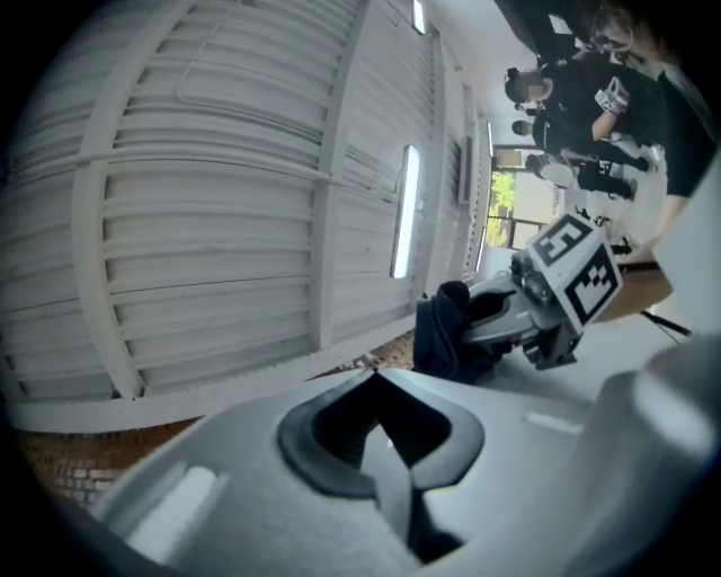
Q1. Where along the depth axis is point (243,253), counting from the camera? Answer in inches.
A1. 34.4 inches

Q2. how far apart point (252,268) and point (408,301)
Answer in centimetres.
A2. 192.1 centimetres

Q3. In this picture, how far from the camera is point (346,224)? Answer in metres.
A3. 1.302 metres

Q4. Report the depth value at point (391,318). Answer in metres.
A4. 2.137 metres

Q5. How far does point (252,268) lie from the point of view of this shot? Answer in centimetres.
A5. 93.5 centimetres

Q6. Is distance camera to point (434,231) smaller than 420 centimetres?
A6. Yes

